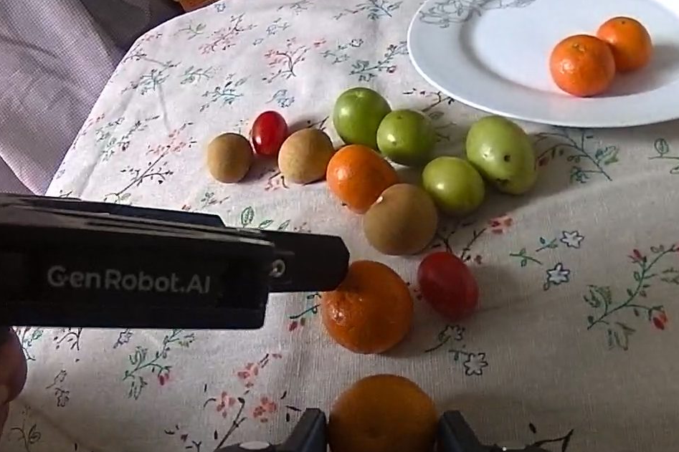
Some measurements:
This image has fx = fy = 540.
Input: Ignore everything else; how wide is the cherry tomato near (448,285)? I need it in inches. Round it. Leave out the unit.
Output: 1
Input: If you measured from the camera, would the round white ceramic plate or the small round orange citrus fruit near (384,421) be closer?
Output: small round orange citrus fruit
